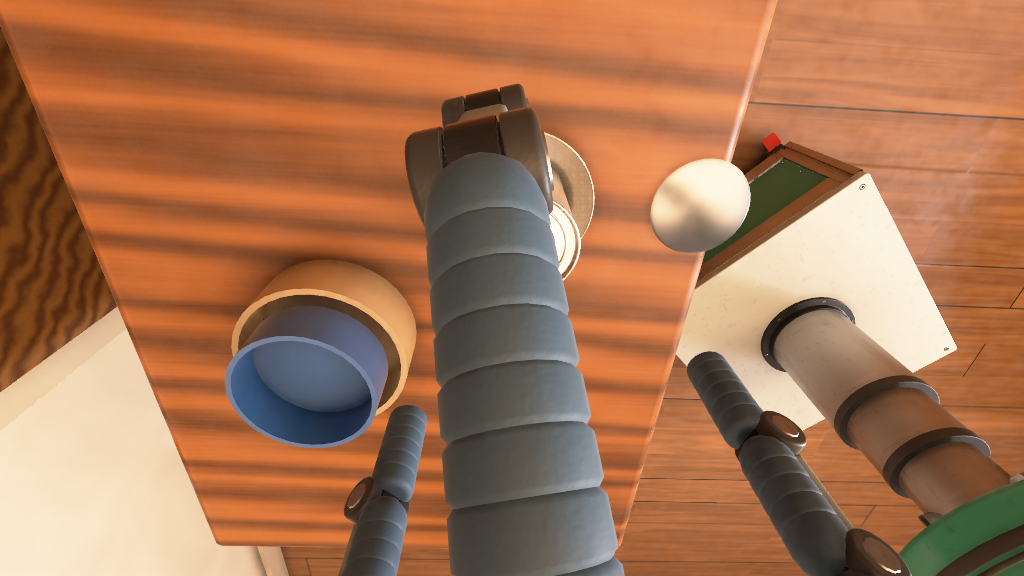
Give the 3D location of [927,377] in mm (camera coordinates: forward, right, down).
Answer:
(1505, 1347, 290)

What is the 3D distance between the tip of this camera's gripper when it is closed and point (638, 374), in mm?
316

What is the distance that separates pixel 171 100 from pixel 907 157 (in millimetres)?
1484

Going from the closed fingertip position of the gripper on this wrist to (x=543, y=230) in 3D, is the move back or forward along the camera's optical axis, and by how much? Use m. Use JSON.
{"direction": "back", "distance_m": 0.122}

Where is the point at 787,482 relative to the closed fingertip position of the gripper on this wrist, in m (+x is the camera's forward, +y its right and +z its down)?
(-0.044, 0.068, 0.043)

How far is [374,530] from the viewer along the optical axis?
14.5 cm

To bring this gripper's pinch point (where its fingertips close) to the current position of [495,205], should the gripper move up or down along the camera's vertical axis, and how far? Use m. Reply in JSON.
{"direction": "up", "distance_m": 0.021}

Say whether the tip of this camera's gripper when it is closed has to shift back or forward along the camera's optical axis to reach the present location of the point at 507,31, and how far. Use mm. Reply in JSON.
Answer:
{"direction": "forward", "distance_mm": 137}

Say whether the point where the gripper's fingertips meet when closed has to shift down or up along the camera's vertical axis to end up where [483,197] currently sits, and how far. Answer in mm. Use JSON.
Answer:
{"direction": "up", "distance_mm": 22}

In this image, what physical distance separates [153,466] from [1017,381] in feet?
8.520

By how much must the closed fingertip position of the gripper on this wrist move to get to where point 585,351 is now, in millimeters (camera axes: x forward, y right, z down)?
(270, 61, 49)

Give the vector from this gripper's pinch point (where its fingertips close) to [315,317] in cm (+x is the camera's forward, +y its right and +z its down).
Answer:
(16.7, -15.5, 1.0)

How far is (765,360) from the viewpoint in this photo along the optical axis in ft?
3.414

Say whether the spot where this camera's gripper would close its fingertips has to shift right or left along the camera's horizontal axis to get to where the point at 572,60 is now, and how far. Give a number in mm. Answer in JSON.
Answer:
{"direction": "right", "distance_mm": 32}

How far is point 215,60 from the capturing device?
1.037 ft

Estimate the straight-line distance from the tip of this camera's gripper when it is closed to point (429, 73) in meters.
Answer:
0.229

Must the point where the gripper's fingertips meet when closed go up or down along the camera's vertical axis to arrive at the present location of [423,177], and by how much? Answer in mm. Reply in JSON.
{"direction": "up", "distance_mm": 26}

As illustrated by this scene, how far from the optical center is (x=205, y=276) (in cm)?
39.6

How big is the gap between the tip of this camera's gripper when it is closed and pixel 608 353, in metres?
0.288

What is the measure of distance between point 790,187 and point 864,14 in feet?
1.378
